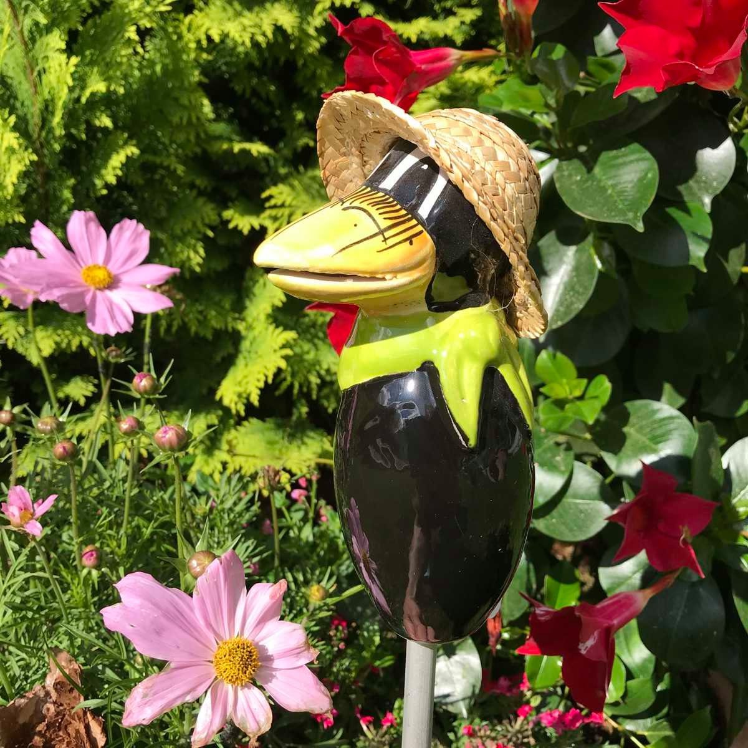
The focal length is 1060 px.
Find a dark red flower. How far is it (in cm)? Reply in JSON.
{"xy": [393, 61], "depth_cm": 40.0}
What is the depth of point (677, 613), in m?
0.467
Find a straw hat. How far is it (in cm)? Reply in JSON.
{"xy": [460, 161], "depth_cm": 31.9}
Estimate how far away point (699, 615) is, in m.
0.463
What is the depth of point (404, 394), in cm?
32.9
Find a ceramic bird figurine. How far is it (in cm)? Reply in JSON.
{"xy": [426, 349], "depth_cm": 32.8}
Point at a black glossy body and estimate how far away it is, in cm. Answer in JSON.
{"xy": [433, 500], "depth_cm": 32.9}
